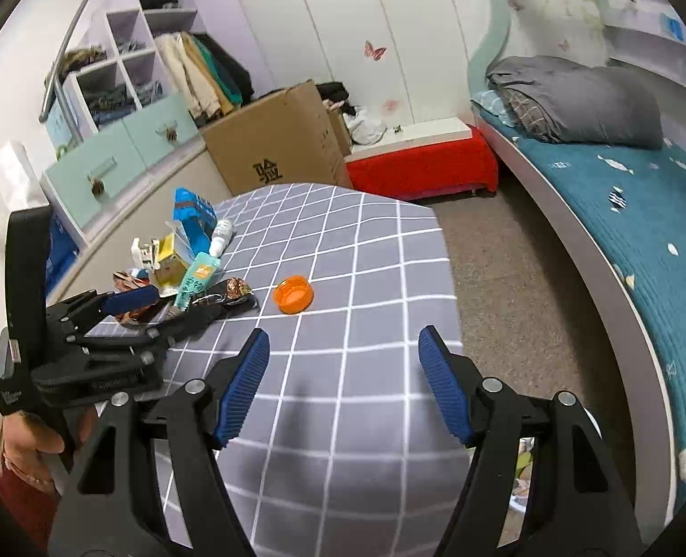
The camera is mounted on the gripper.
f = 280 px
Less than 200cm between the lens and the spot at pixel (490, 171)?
yes
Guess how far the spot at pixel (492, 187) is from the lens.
129cm
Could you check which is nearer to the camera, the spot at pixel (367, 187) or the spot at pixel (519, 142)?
the spot at pixel (519, 142)
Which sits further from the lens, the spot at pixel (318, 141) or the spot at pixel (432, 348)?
the spot at pixel (318, 141)
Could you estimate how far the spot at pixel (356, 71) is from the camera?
125cm
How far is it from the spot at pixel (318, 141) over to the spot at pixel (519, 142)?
83cm
